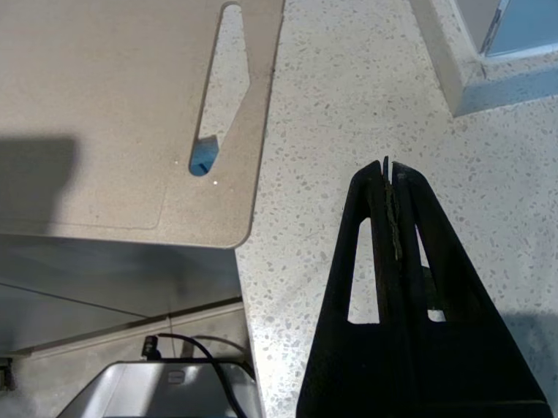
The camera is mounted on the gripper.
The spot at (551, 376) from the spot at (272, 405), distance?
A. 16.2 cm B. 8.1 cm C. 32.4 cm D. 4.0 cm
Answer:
A
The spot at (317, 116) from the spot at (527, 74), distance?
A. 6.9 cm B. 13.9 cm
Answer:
B
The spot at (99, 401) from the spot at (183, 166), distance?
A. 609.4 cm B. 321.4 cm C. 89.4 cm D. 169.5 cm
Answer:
C
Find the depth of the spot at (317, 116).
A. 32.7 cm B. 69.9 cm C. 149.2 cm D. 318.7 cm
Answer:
A
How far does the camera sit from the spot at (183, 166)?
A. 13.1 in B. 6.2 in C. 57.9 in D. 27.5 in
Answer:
A
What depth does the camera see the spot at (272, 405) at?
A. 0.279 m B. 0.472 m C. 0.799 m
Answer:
A
